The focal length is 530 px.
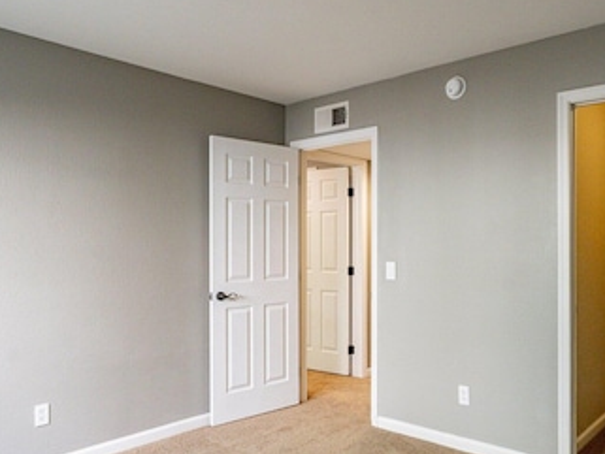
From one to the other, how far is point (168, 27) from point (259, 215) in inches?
62.4

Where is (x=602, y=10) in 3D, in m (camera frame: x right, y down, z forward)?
(1.50, -1.08, 2.53)

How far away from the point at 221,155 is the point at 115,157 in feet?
2.40

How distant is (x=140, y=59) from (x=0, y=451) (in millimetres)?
2405

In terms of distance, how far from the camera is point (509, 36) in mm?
2904

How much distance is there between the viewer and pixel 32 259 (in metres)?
3.12

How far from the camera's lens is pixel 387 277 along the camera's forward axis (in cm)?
369

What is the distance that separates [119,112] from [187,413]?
2.09 m

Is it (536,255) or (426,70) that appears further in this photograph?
(426,70)

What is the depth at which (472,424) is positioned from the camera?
3.20 m

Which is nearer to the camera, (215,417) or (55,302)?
(55,302)

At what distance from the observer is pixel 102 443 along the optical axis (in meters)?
3.35

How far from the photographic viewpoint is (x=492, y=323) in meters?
3.11

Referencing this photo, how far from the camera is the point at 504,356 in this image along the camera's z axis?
306cm

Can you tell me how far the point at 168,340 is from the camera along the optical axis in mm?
3682

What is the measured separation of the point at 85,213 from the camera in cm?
334

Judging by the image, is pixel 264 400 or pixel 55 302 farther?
pixel 264 400

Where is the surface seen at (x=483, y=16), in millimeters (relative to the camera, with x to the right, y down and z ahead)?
(934, -1076, 2650)

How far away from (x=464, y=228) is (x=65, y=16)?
251 cm

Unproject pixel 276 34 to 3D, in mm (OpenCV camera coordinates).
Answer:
(-130, -1062, 2979)

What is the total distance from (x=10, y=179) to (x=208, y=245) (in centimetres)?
131
